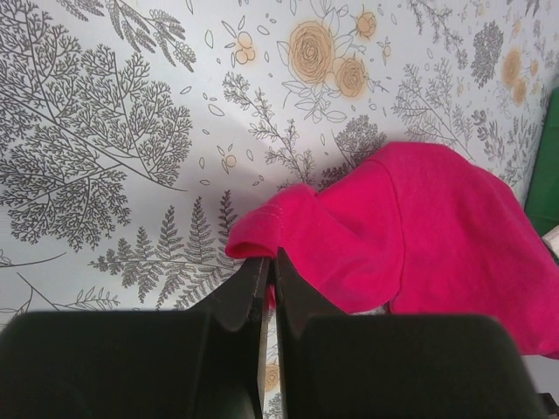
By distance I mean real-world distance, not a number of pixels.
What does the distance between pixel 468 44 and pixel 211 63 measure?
0.878ft

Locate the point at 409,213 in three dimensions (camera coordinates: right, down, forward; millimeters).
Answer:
(113, 1, 283)

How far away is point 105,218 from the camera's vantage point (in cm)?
18.4

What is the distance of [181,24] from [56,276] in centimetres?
14.8

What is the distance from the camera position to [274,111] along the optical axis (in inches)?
8.85

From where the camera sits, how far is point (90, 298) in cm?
19.0

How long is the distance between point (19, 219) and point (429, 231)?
0.294 meters

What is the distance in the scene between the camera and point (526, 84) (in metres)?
0.407

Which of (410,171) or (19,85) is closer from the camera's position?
(19,85)

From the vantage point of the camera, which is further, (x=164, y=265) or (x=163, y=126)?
(x=164, y=265)

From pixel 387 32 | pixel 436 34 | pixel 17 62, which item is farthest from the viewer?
pixel 436 34

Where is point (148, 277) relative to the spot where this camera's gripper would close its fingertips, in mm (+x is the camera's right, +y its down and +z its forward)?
(-73, 21, 56)

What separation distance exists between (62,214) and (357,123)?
211 millimetres

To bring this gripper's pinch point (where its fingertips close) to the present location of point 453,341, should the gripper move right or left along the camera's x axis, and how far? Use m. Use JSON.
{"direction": "right", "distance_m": 0.018}

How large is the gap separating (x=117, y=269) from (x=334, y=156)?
0.558ft

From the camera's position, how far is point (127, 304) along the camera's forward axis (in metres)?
0.202

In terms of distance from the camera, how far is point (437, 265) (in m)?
0.316

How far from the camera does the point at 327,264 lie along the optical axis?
0.725 feet

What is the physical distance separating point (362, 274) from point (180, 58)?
0.185 m

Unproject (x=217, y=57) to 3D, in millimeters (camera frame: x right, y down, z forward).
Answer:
(-32, -89, 195)

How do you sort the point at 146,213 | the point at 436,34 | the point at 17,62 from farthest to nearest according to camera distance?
the point at 436,34
the point at 146,213
the point at 17,62

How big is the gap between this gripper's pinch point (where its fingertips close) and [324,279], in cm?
8.3

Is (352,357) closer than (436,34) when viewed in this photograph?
Yes

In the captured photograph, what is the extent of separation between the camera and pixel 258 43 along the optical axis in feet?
0.678

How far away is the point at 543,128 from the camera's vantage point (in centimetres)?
46.3

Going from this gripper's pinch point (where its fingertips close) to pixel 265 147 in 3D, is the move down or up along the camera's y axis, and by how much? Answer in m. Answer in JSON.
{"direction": "up", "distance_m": 0.062}

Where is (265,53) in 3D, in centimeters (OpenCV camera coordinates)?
(-0.4, -9.9, 21.1)
